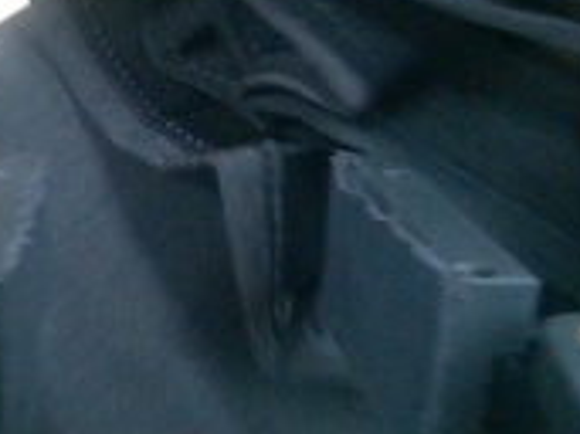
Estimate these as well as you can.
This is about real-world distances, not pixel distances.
Any idea how far pixel (x=178, y=106) is from pixel (x=568, y=333)?
Roughly 103 millimetres in a straight line.

Any idea how far pixel (x=449, y=225) is from pixel (x=293, y=367)?
Roughly 58 millimetres in a straight line.

Any idea how far pixel (x=133, y=374) is from pixel (x=222, y=422)?
Roughly 17 millimetres in a straight line.

